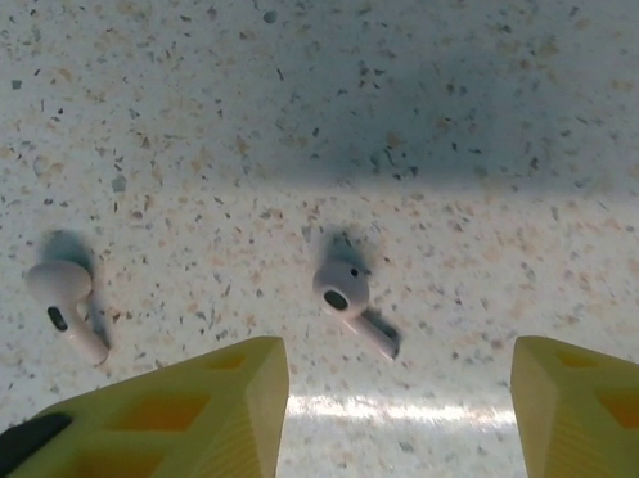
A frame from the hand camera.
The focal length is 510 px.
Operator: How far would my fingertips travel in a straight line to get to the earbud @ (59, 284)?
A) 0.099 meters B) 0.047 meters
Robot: A
